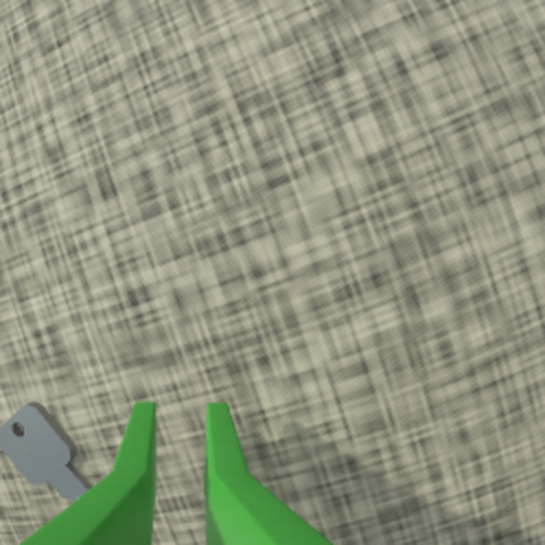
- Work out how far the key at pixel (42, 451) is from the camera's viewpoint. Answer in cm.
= 13.0
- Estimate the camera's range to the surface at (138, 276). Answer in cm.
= 12.4
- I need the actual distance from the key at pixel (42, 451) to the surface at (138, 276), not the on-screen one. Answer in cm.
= 5.3
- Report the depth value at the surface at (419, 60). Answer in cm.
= 10.9
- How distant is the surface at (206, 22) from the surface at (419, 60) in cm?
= 4.7
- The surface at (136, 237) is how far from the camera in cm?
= 12.3
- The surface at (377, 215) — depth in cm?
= 11.4
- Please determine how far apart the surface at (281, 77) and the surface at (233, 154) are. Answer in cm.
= 1.9
